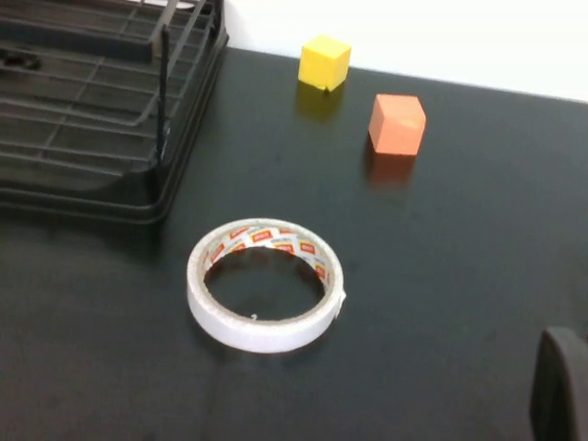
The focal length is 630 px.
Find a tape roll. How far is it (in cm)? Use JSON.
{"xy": [246, 334], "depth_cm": 34.6}
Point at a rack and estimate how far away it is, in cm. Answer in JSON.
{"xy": [107, 75], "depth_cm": 52.4}
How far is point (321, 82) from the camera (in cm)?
59.8
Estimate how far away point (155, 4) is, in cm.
63.7
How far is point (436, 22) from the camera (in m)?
0.639
